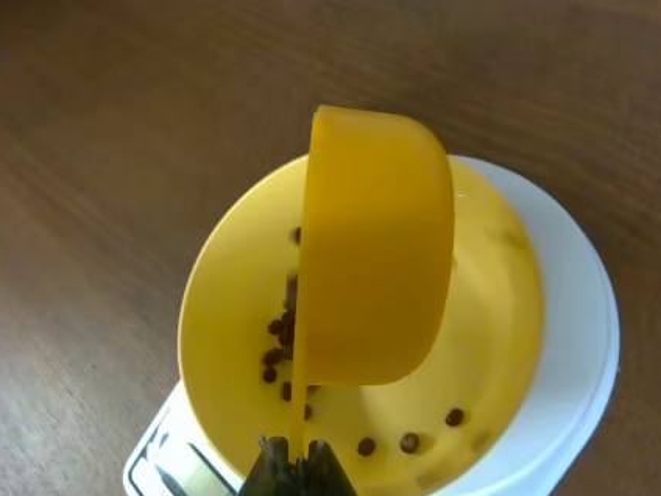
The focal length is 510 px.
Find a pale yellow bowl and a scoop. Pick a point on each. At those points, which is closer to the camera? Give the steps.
Pale yellow bowl: pixel (473, 376), depth ≈ 17.4 cm
Scoop: pixel (379, 189), depth ≈ 10.4 cm
Comparison: 10.4 < 17.4
Closer: scoop
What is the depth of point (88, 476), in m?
0.277
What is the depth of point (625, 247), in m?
0.212
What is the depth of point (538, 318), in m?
0.135
